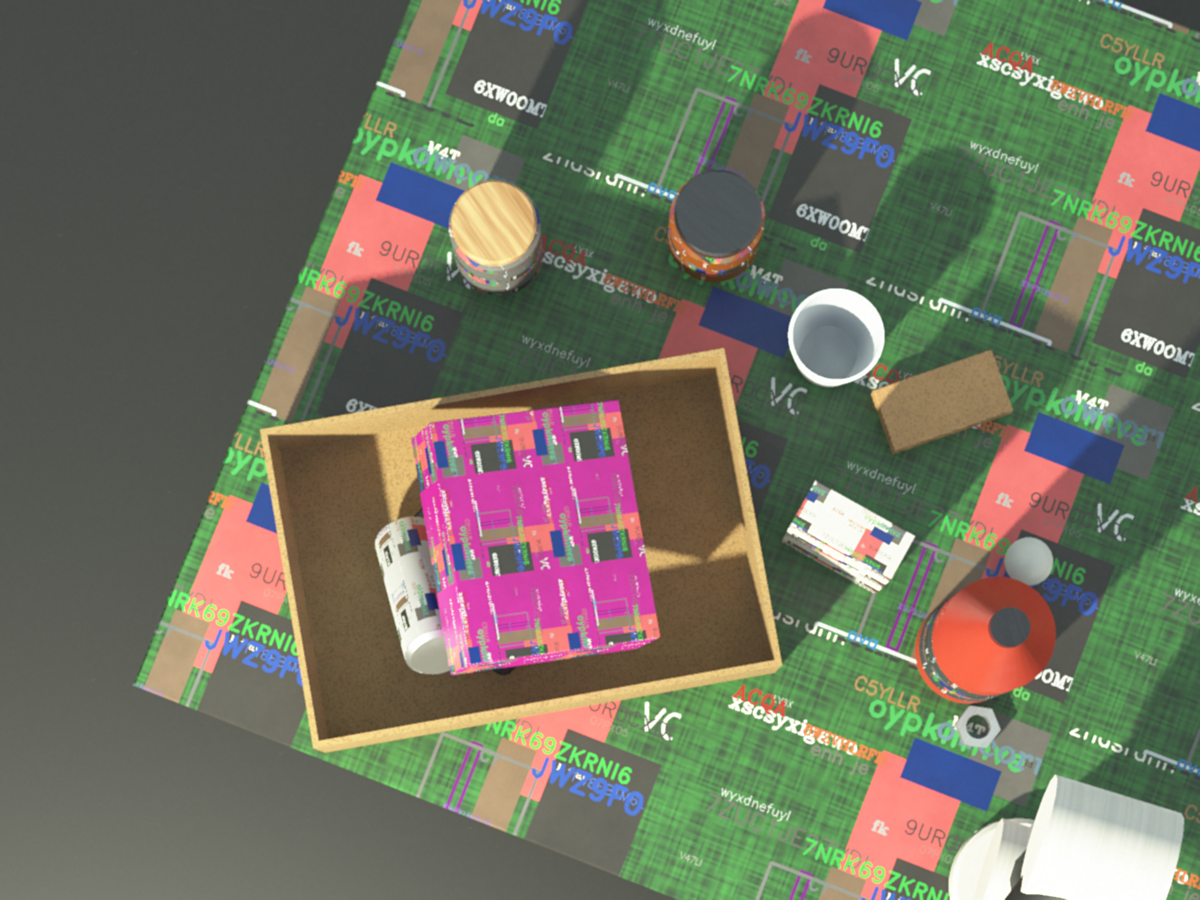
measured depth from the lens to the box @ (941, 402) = 10 feet
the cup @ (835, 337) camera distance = 10 feet
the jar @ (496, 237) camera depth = 9 feet
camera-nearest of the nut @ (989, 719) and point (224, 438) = the nut @ (989, 719)
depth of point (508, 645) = 9 feet
